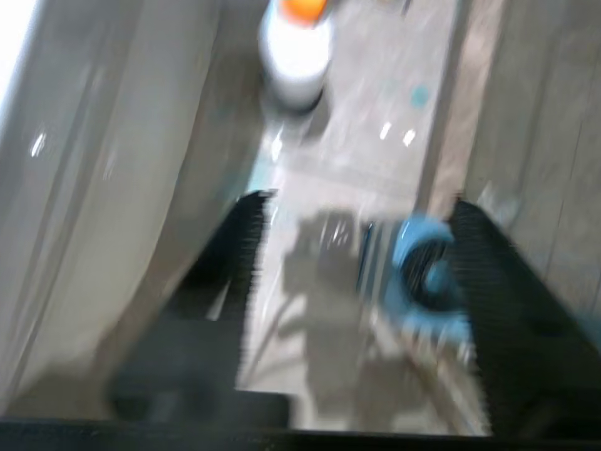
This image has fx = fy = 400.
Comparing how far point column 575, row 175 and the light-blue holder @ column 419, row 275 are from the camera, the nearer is the light-blue holder @ column 419, row 275.
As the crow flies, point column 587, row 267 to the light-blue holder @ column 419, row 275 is 329 mm.
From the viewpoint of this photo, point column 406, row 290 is 373 mm away.
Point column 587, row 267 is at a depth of 534 mm.
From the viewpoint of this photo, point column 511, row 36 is 557 mm away.
